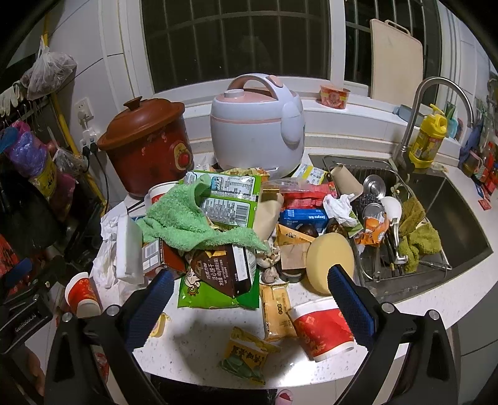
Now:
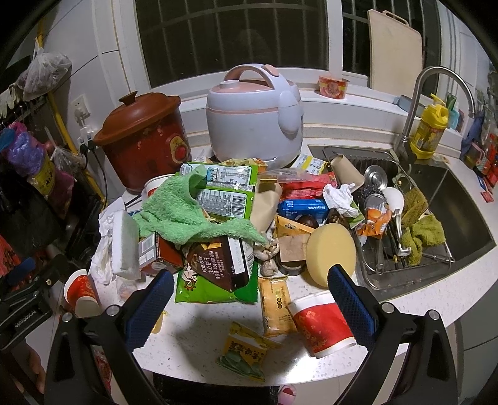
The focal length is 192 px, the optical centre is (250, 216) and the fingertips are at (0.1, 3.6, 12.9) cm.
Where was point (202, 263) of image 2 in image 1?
[207, 270]
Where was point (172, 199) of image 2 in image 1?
[177, 207]
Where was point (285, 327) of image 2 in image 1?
[285, 332]
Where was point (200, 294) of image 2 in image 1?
[202, 299]
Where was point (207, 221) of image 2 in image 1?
[212, 230]
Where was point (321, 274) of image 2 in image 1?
[320, 281]
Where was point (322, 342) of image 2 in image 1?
[321, 346]
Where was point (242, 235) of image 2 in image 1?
[246, 243]
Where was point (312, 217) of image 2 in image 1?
[312, 226]
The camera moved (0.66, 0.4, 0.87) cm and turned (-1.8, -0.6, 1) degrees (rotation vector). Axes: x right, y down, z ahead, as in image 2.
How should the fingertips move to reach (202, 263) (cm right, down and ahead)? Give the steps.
Same point in image 1: (207, 270)
Lens distortion: small
Without the rotation = (207, 270) rotated by (1.8, 0.6, -1) degrees = (210, 264)
Disparity in x = 210 - 202 = 8 px, too small to triangulate
Estimated depth: about 22.0 cm
Right of the camera: about -5.7 cm
Down from the camera: about 5.7 cm
Offset = (right, down, depth) - fingertips = (-5.7, 5.7, 22.0) - (0.1, 3.6, 12.9) = (-5.8, 2.1, 9.1) cm
Between the fingers? no
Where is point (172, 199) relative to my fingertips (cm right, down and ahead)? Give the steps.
Same point in image 1: (177, 207)
Lens distortion: small
Without the rotation = (177, 207) rotated by (1.8, 0.6, -1) degrees = (179, 202)
Disparity in x = 179 - 172 = 7 px, too small to triangulate
Estimated depth: about 23.3 cm
Right of the camera: about -10.1 cm
Down from the camera: about -2.2 cm
Offset = (right, down, depth) - fingertips = (-10.1, -2.2, 23.3) - (0.1, 3.6, 12.9) = (-10.2, -5.8, 10.4) cm
Between the fingers? no
